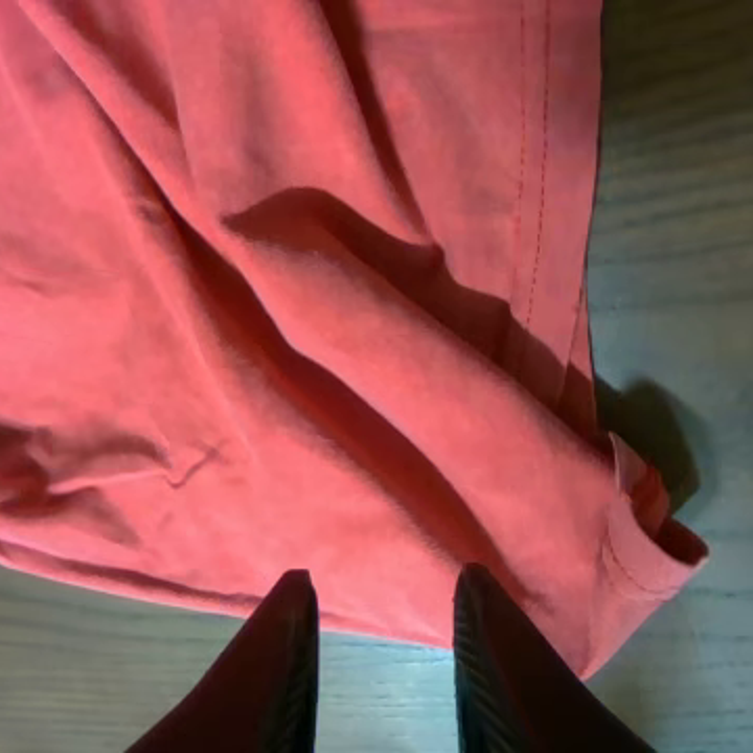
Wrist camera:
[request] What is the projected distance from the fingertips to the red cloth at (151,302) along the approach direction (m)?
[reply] Close to 0.13 m.
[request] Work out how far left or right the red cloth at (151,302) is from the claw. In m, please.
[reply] That's 0.07 m to the left.
